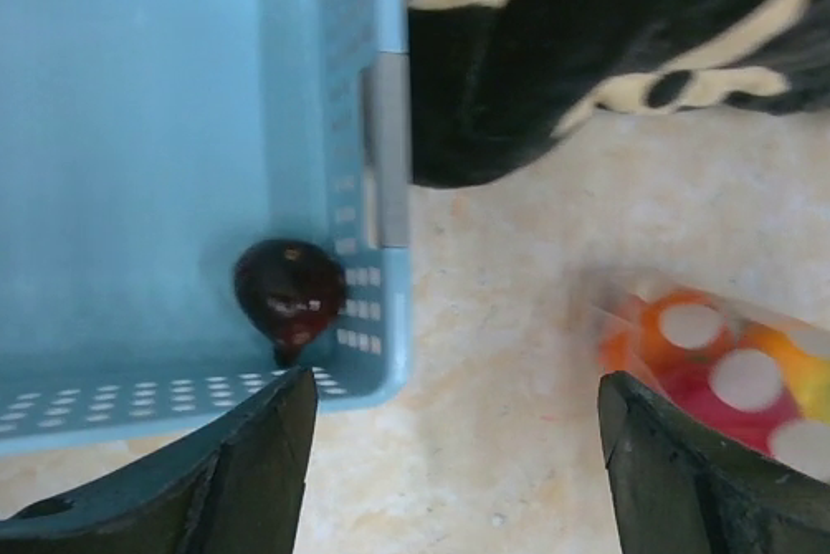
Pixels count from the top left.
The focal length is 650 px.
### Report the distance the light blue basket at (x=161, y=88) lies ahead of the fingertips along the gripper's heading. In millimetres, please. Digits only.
189

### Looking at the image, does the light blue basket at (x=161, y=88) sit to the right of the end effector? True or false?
False.

